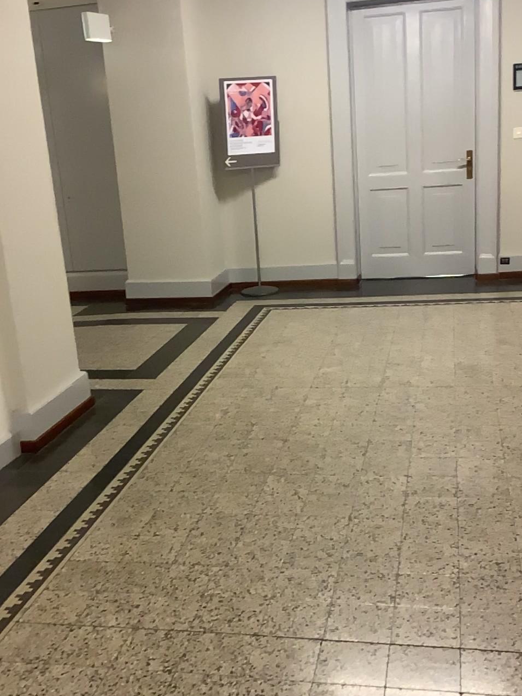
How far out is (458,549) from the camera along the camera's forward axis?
3.06 metres

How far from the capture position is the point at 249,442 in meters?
4.17

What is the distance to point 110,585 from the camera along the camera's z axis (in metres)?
2.99

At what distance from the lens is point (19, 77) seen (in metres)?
4.25

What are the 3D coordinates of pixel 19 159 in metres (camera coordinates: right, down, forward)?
(-1.18, -0.92, 4.24)

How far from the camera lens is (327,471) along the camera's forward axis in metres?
3.80

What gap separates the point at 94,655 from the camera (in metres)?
2.60

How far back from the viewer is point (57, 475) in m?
3.97

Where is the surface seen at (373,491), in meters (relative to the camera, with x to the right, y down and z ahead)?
(0.46, 0.59, 3.57)

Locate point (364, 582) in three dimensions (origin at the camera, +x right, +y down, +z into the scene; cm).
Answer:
(34, 78, 290)

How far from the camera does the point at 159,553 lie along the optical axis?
3196 millimetres

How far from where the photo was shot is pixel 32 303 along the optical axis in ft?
14.3
